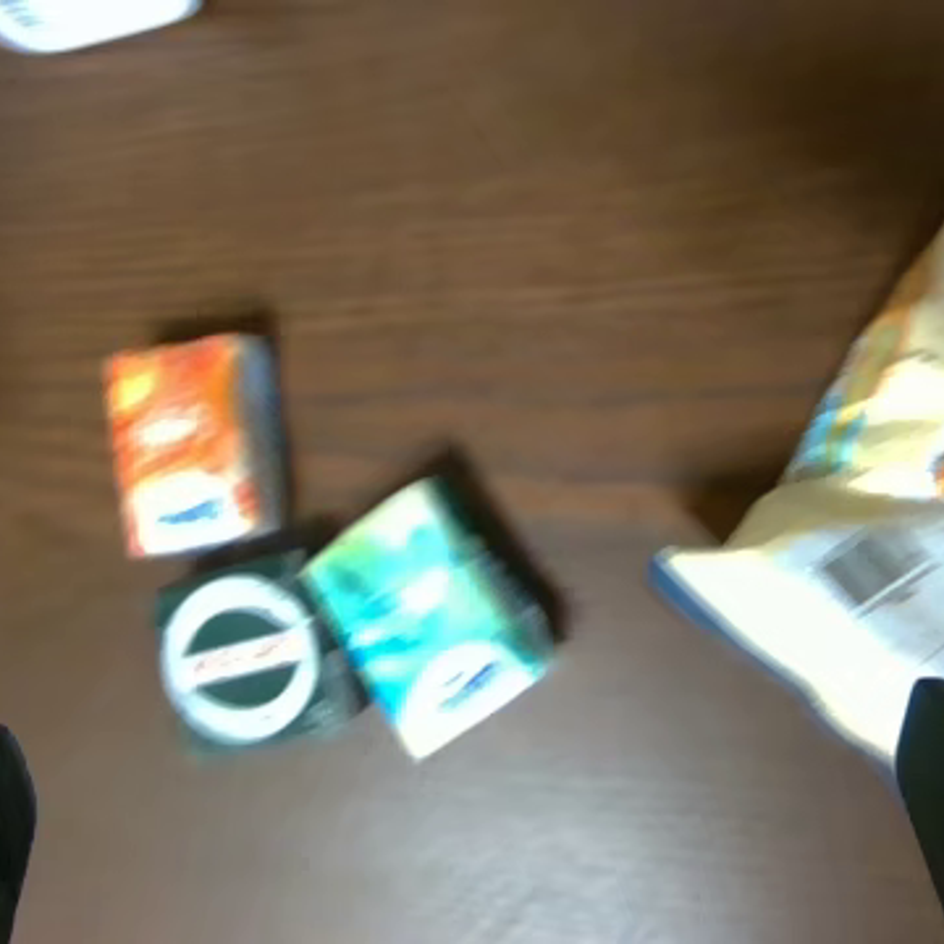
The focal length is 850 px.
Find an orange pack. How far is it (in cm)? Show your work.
Location: (190, 392)
Edges: (183, 343), (212, 543)
Apparent size = √((212 - 183)² + (543 - 343)²) = 202 px
Actual size ≈ 7.1 cm
Depth = focal length · actual size / apparent size = 850 · 7.1 / 202 = 29.9 cm
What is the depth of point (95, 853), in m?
0.337
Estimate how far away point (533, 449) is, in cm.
29.2
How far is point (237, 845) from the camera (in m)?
0.320
